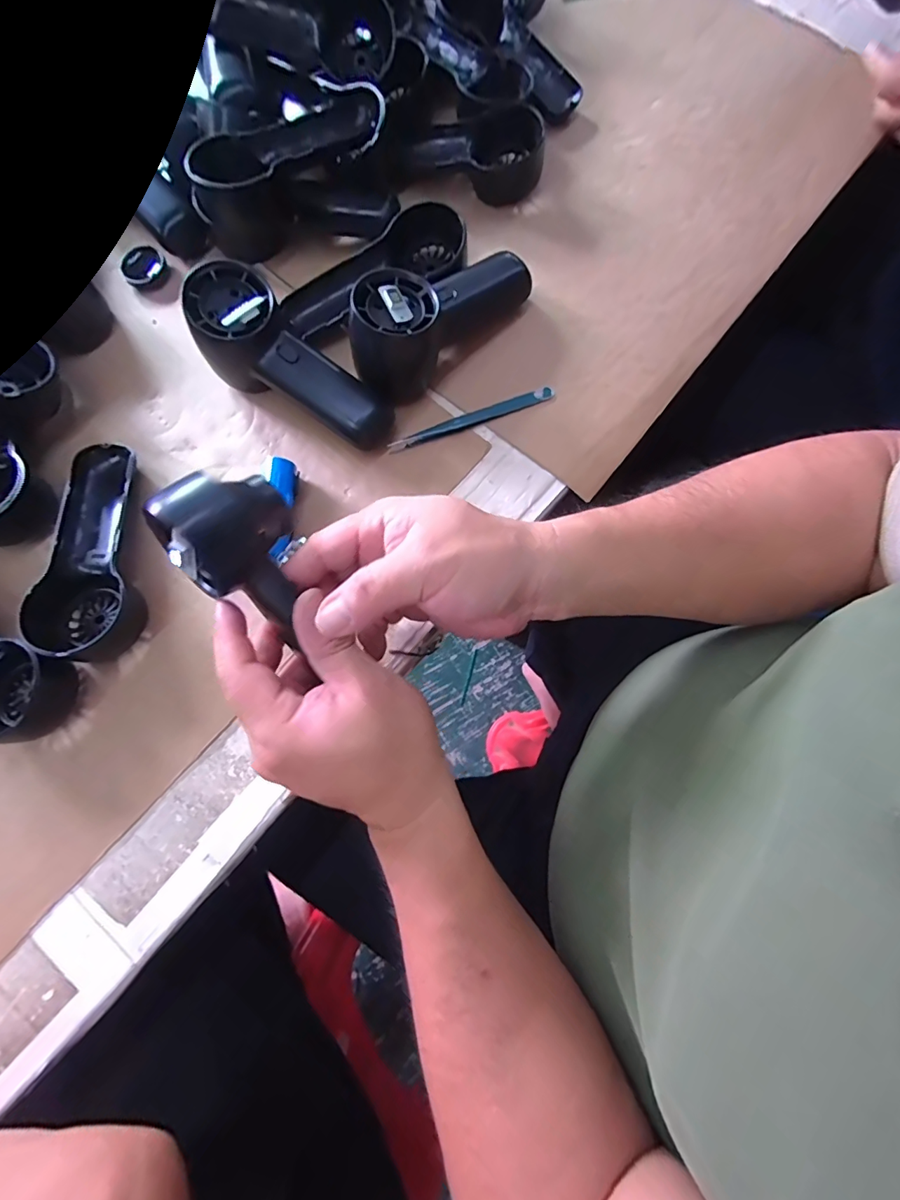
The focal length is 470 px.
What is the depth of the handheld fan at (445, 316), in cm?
33.6
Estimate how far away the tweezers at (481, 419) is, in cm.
34.9
